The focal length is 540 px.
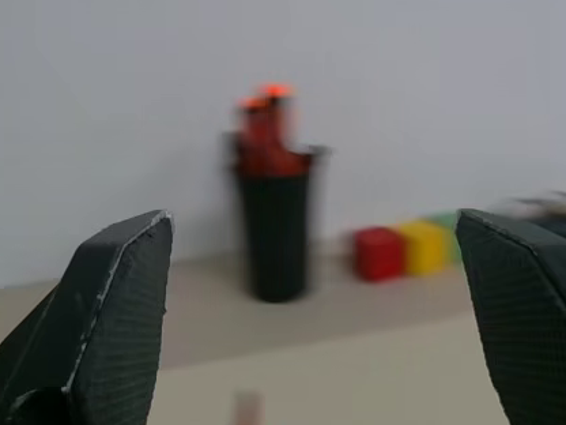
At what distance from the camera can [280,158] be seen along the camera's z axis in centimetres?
45.8

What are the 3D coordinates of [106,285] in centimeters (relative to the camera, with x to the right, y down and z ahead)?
(-2.3, 0.9, 6.9)

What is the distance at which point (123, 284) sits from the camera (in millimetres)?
74

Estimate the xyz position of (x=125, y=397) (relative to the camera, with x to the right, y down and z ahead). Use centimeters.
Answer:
(-2.1, 2.5, 7.4)

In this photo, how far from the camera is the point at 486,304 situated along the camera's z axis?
0.311 ft

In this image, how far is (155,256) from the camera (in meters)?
0.092

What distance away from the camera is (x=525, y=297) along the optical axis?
0.077 metres

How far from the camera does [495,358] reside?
9.1 centimetres

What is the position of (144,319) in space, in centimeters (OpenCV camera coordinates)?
(-2.1, 1.6, 8.4)

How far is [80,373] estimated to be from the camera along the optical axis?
0.061m

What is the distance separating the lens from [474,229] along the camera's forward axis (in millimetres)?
98

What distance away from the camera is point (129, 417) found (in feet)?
0.247
